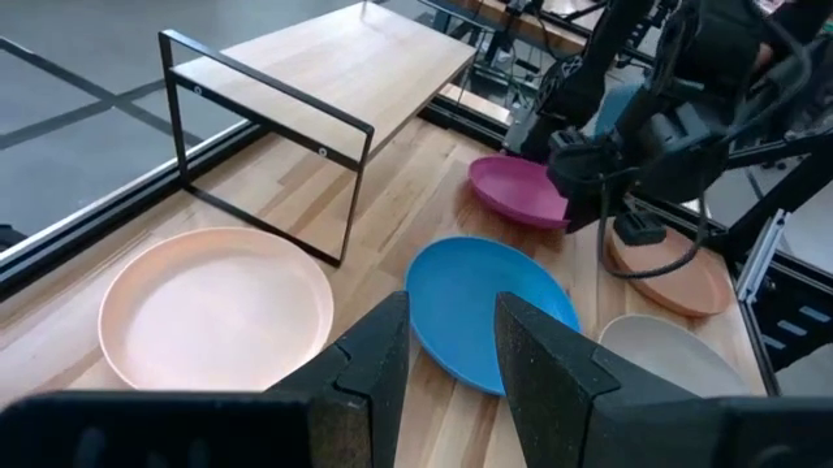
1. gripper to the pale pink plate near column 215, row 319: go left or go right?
left
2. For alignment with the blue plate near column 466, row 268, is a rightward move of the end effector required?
yes
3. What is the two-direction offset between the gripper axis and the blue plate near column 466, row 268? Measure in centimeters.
right: 4.4 cm, down: 14.8 cm
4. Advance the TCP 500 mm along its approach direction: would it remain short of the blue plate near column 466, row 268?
no
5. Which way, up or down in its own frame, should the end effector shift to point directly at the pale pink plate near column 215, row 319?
down
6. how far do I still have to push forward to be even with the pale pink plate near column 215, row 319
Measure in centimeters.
23.1 cm
